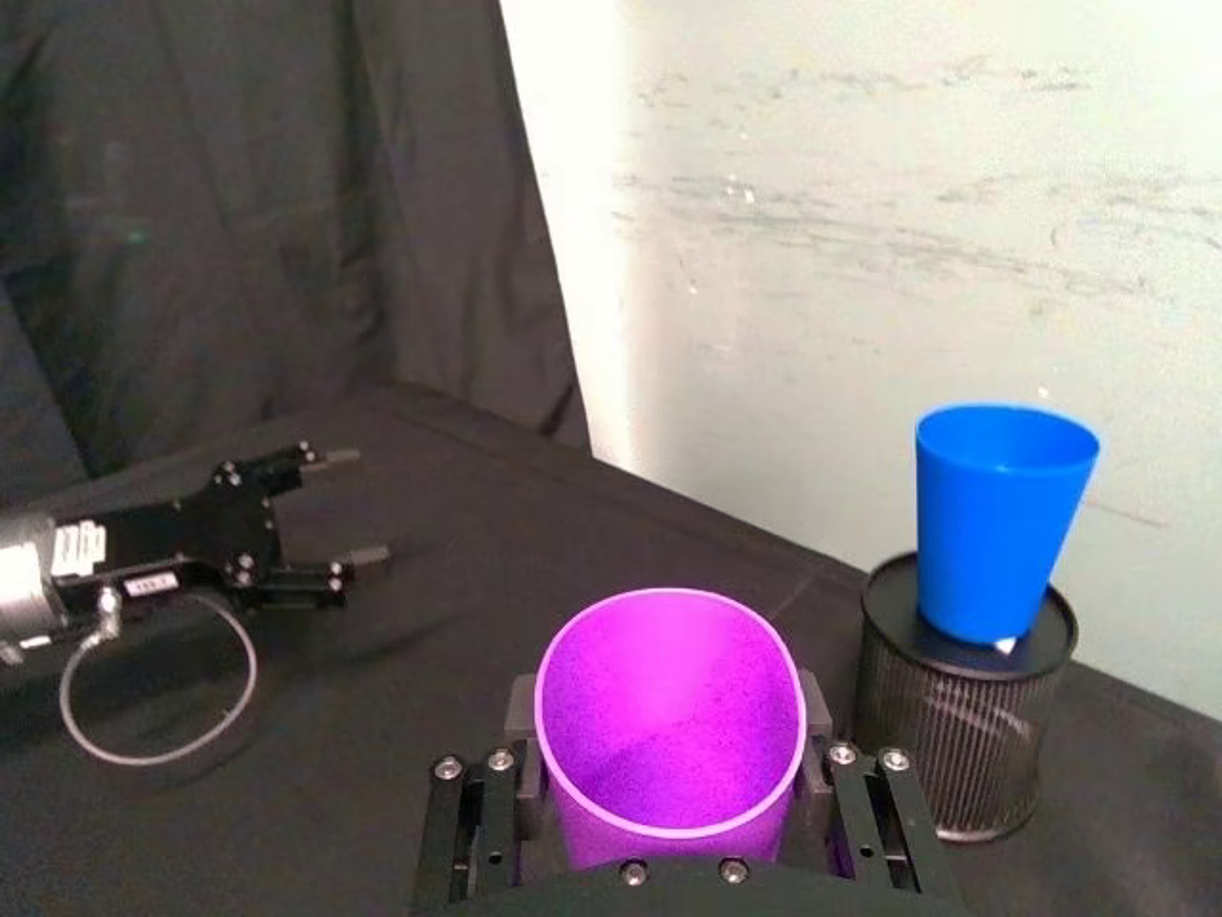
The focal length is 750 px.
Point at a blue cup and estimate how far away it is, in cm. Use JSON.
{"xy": [995, 558], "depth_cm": 27.4}
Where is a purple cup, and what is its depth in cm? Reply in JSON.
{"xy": [669, 692], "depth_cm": 17.2}
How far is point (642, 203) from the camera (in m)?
0.91
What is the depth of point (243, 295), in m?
0.77
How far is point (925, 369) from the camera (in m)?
0.71
